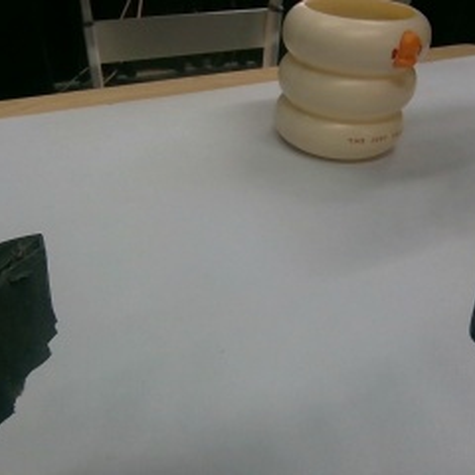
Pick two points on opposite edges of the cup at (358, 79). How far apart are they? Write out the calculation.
Physical size ~ 9.9 cm
Opposite edges: (278, 69), (415, 86)
Size in pixels = sqrt((415 - 278)**2 + (86 - 69)**2) = 138 px
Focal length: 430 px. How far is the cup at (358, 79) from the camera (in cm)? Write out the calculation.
Depth = focal length * physical size / size in pixels = 430 * 9.9 / 138 = 30.8 cm
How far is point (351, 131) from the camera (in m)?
0.310
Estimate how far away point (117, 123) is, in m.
0.375
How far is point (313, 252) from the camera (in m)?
0.249
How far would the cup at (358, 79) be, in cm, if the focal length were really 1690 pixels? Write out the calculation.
Depth = focal length * physical size / size in pixels = 1690 * 9.9 / 138 = 121.2 cm
